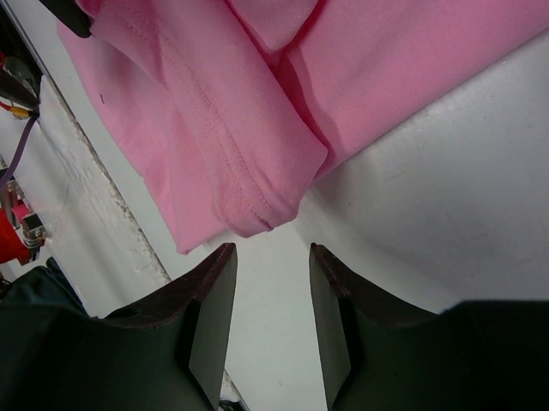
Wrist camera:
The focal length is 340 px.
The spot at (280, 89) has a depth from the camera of 132 millimetres.
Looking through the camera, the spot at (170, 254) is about 323 millimetres away.
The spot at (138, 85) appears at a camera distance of 209 millimetres.
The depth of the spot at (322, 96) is 133 millimetres.
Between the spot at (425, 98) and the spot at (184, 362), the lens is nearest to the spot at (184, 362).
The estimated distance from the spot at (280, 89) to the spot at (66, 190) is 464 millimetres.
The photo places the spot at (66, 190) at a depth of 485 millimetres.
